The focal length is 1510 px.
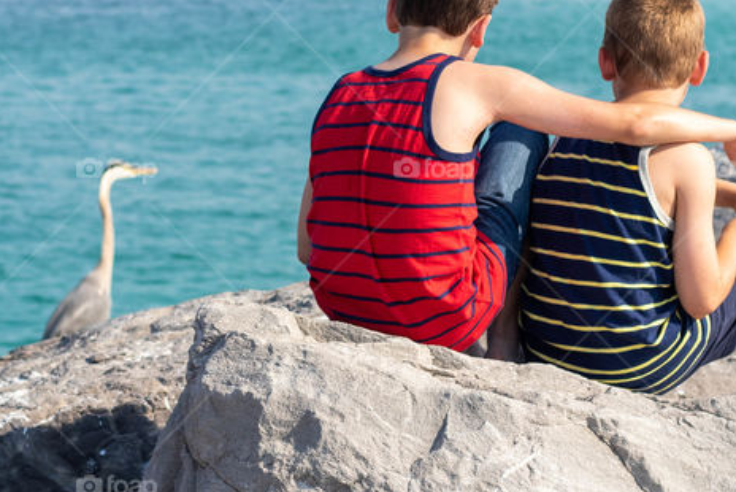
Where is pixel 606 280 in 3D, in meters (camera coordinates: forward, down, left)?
(3.87, 0.09, -0.61)

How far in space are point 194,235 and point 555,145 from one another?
11.6 metres

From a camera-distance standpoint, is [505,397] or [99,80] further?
[99,80]

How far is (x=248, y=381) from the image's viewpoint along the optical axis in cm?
329

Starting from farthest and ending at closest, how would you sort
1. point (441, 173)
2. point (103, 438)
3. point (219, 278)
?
1. point (219, 278)
2. point (103, 438)
3. point (441, 173)

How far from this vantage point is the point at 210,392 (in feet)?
10.9

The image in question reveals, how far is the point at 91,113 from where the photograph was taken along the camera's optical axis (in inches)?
951

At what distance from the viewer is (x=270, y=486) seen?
3221mm

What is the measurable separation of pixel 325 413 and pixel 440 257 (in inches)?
26.5

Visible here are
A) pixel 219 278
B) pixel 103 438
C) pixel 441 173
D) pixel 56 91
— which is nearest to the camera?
pixel 441 173

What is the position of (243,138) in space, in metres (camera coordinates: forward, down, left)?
(21.45, -1.52, 1.77)

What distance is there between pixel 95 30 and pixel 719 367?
3837 centimetres

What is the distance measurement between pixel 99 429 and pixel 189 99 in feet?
71.9

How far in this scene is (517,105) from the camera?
3.79 meters

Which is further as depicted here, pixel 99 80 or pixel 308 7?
pixel 308 7

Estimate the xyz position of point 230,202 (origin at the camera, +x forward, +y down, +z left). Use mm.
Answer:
(16814, -486, 1523)

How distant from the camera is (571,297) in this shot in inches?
155

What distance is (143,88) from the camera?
1093 inches

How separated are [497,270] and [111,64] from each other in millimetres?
29338

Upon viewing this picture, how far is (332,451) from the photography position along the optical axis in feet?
10.4

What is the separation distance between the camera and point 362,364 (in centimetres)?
333

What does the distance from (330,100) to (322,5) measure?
2009 inches

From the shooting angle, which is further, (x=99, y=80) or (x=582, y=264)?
(x=99, y=80)
